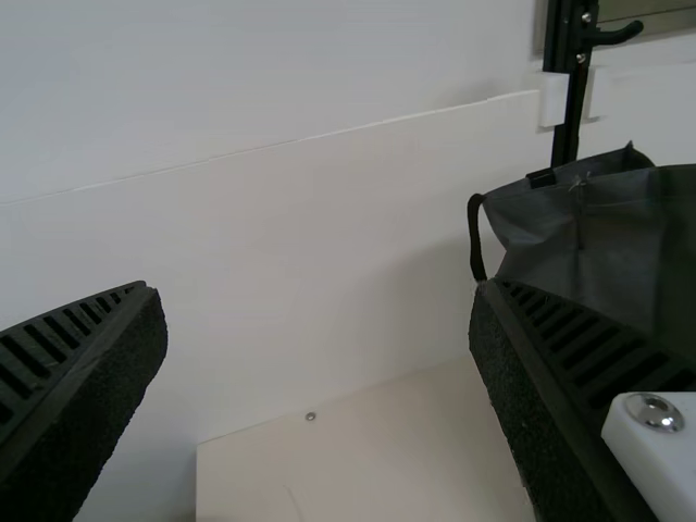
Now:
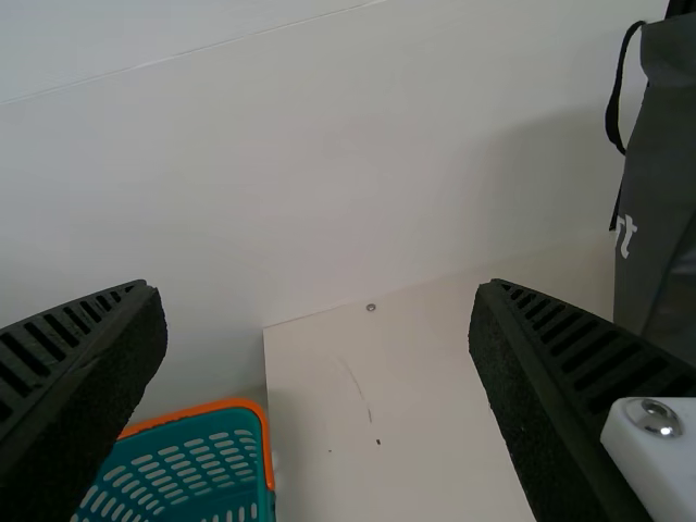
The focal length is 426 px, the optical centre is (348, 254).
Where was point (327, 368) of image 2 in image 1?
[265, 489]
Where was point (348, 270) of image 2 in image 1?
[287, 379]
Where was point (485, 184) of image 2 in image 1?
[416, 291]
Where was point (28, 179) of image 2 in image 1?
out of view
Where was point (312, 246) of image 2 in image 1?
[250, 356]
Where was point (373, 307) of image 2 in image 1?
[313, 416]
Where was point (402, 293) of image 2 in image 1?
[344, 400]
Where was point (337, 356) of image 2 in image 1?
[276, 474]
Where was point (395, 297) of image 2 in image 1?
[336, 405]
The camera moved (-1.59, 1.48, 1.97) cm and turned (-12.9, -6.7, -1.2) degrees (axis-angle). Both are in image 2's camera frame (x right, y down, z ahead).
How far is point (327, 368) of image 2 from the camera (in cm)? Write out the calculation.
In image 1: (265, 489)
Lens distortion: small
Without the rotation = (265, 489) rotated by (12.9, 6.7, 1.2) degrees = (318, 372)
Disparity in x = 318 - 327 = -9 px, too small to triangulate
Depth ≈ 57.4 cm
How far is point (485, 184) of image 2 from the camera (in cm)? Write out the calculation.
In image 1: (416, 291)
Lens distortion: small
Without the rotation = (416, 291) rotated by (12.9, 6.7, 1.2) degrees = (469, 196)
Disparity in x = 469 - 485 = -16 px
Pixels from centre = 469 - 348 = 121 px
Depth = (focal length · move right - pixels from centre · move ahead) / disparity = (426 · (-1.59) - 121 · 1.97) / (-16) = (-677.34 - 238.37) / (-16) = -915.71 / (-16) = 57.2 cm
